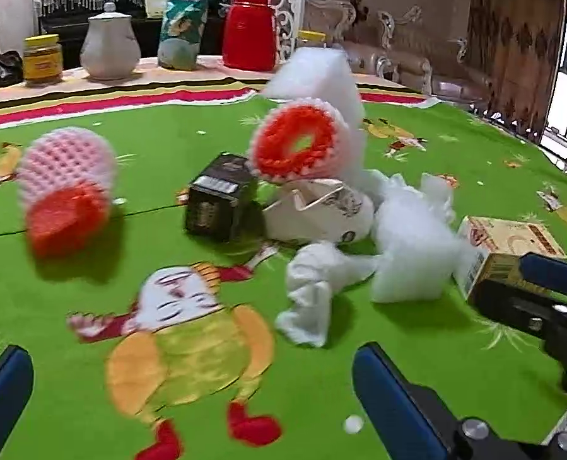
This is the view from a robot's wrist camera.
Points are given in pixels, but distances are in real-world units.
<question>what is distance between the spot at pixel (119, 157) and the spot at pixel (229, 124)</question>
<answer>18.3 centimetres</answer>
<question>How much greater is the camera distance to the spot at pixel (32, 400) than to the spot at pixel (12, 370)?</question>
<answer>7.2 centimetres</answer>
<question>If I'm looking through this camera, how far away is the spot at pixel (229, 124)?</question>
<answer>53.3 centimetres</answer>
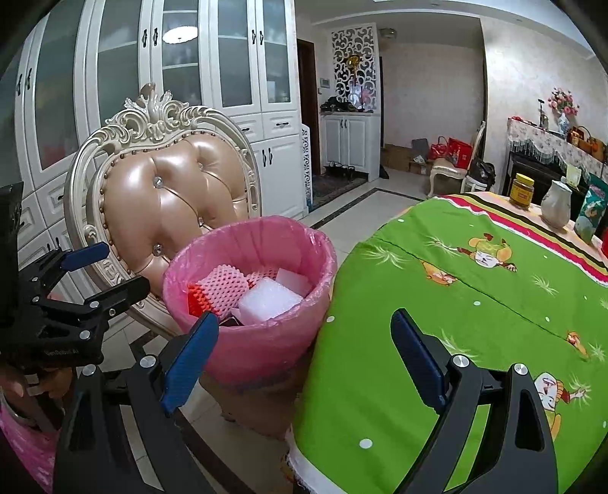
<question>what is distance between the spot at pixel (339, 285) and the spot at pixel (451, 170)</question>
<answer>263.8 centimetres</answer>
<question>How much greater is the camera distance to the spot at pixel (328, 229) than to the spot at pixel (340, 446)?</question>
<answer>189.1 centimetres</answer>
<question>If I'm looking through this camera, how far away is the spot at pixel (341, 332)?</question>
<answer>24.7 centimetres</answer>
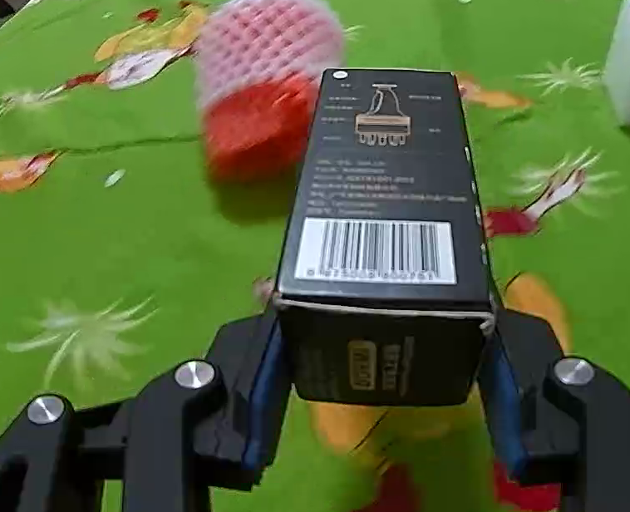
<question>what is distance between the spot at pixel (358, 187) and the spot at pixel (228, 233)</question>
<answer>13.7 centimetres</answer>
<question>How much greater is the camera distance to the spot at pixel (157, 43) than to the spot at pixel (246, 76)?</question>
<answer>14.6 centimetres</answer>
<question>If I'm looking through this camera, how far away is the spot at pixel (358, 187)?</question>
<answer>10.3 centimetres</answer>
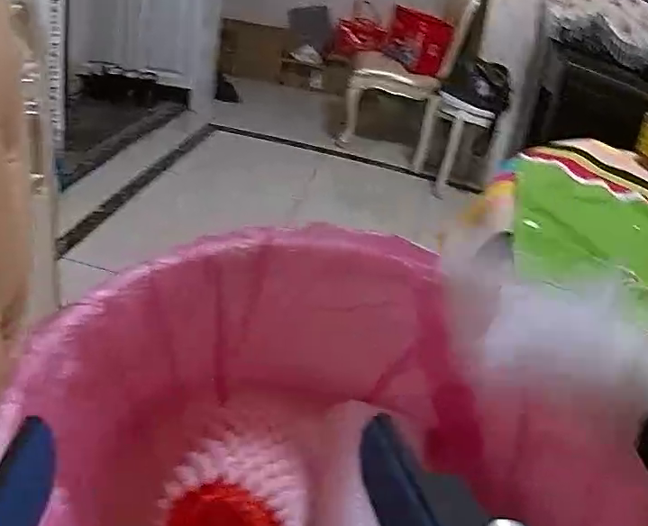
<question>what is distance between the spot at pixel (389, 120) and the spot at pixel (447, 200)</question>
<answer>73.9 centimetres</answer>
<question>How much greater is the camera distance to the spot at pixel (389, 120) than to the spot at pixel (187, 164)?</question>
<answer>68.8 centimetres</answer>
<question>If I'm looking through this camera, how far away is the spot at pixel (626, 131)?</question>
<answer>209.2 centimetres</answer>
